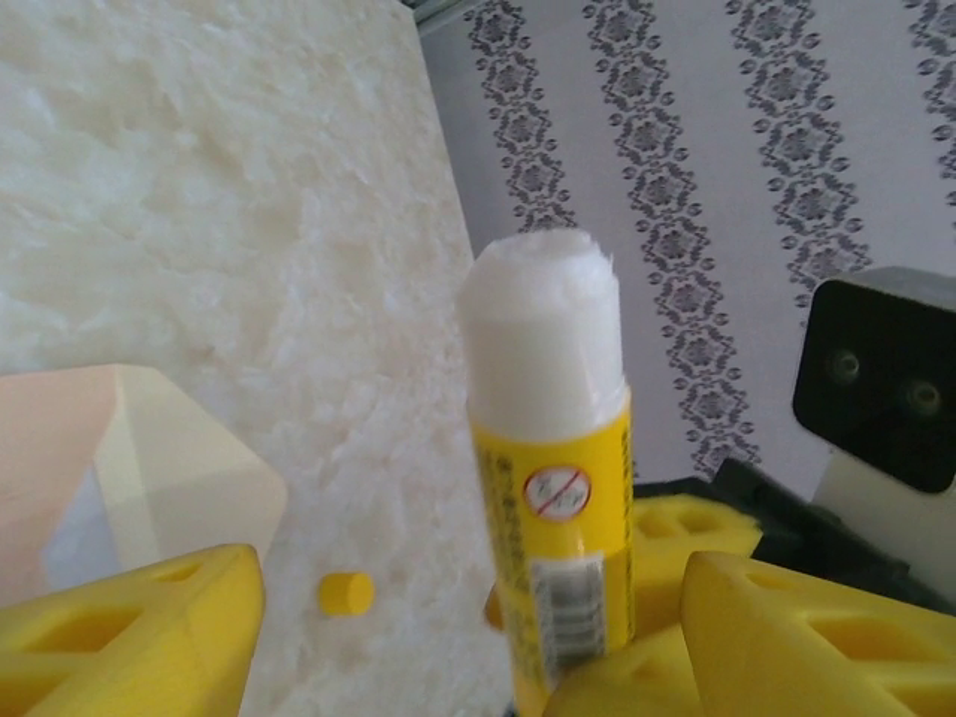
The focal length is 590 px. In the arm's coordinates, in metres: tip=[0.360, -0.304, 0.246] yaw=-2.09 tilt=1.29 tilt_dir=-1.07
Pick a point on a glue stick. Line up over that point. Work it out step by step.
Glue stick: pixel (539, 299)
Going straight down, the gripper lands at: (473, 577)
Gap right in the image ≈ -0.030 m (measured in the arm's xy plane; from this camera angle, the point appears right of the landing spot)
Gap up in the image ≈ 0.027 m
Image right, in the arm's axes = (cos(yaw), sin(yaw)) = (cos(-2.09), sin(-2.09)) = (-0.496, -0.868)
Image up, in the arm's axes = (-sin(yaw), cos(yaw)) = (0.868, -0.496)
Move = gap right * image right + gap up * image up = -0.030 * (-0.496, -0.868) + 0.027 * (0.868, -0.496) = (0.038, 0.013) m
New position = tip + move = (0.360, -0.304) + (0.038, 0.013) = (0.398, -0.291) m
Distance to move = sqrt(0.038^2 + 0.013^2) = 0.040 m
Lined up to begin with (within 0.02 m)? 0.040 >= 0.02, so no
